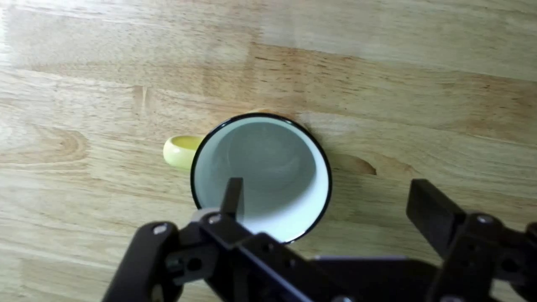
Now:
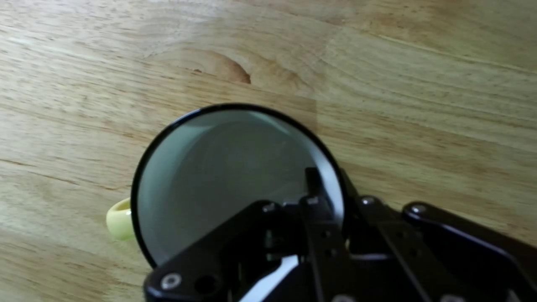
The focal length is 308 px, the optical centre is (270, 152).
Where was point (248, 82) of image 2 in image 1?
[374, 174]
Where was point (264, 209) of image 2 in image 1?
on the gripper
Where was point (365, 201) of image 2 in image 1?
on the gripper
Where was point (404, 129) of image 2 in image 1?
[491, 197]
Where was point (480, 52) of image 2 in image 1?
out of view
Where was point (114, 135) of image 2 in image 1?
hidden
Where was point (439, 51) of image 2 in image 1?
[518, 143]
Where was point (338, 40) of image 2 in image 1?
[442, 140]
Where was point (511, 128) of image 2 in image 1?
out of view
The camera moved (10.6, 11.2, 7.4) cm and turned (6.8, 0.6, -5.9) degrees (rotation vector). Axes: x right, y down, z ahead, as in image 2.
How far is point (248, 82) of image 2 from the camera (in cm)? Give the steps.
Match in image 1: (374, 174)
Lens distortion: small
Corrected for the turn = (374, 174) rotated by (-6.8, -0.6, 5.9) degrees = (367, 222)
Parallax in y = 222 - 82 = 140 px
Pixels from centre = 222 - 152 = 70 px
Depth = (focal length * move down - pixels from centre * move ahead) / parallax = (308 * 11.2 - 70 * 7.4) / 140 = (3449.6 - 518) / 140 = 2931.6 / 140 = 20.9 cm
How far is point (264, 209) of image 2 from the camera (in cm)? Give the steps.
Match in image 1: it moves with the camera, so can't triangulate
Depth by eye: about 11.8 cm
